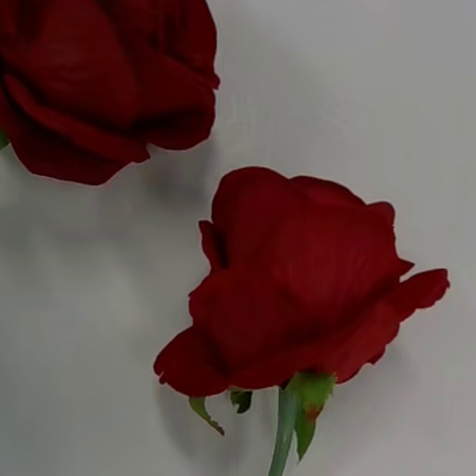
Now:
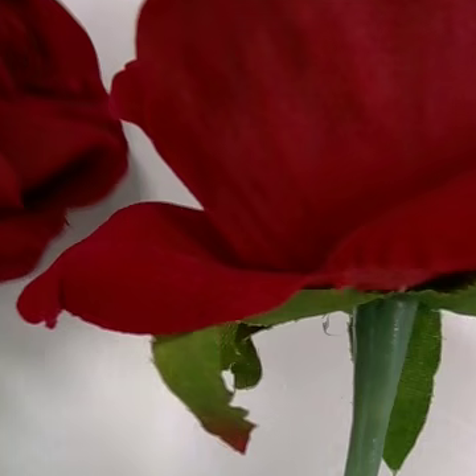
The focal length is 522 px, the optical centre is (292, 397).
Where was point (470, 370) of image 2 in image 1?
[413, 377]
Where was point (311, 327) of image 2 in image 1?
hidden
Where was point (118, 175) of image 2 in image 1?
[201, 136]
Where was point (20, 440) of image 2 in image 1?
[40, 314]
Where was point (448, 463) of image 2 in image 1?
[376, 442]
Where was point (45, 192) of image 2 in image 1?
[146, 126]
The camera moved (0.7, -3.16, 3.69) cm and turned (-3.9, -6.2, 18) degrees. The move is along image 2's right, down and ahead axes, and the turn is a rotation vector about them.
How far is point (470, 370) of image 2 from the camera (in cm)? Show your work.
In image 1: (413, 377)
Lens distortion: small
With the camera's turn undone = (413, 377) rotated by (3.9, 6.2, -18) degrees = (456, 294)
Shift in y = 294 - 370 = -76 px
Pixels from centre = 294 - 397 = -103 px
Depth = (focal length · move down - pixels from centre · move ahead) / shift = (522 · (-3.16) - (-103) · 3.69) / (-76) = (-1649.52 - (-380.07)) / (-76) = -1269.45 / (-76) = 16.7 cm
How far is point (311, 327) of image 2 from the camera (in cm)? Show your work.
In image 1: hidden, so can't triangulate
Depth ≈ 16.5 cm
